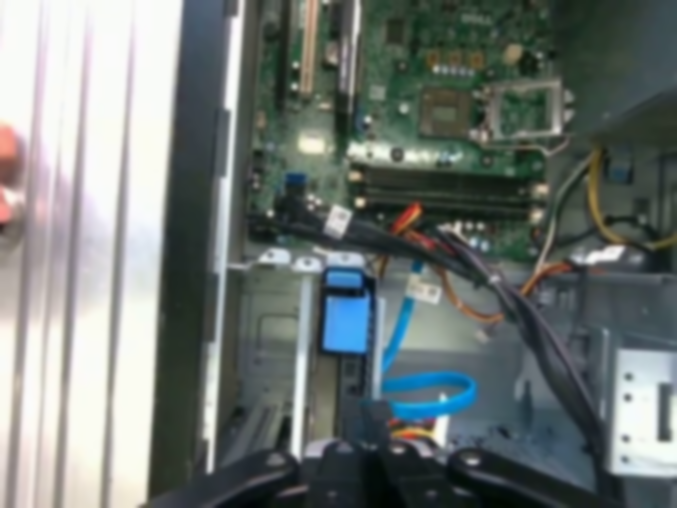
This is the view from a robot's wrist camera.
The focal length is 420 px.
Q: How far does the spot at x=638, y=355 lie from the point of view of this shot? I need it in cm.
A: 20.3
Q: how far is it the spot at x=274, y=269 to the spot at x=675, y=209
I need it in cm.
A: 35.0
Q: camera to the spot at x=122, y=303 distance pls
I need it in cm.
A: 36.1
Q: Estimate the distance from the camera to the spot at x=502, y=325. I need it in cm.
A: 36.2
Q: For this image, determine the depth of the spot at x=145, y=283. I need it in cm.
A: 36.2
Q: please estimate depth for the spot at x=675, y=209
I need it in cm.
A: 35.2
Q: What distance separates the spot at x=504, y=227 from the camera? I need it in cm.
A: 35.0
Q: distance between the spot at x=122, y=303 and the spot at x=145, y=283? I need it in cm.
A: 2.5
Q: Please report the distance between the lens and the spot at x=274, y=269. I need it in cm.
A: 22.0
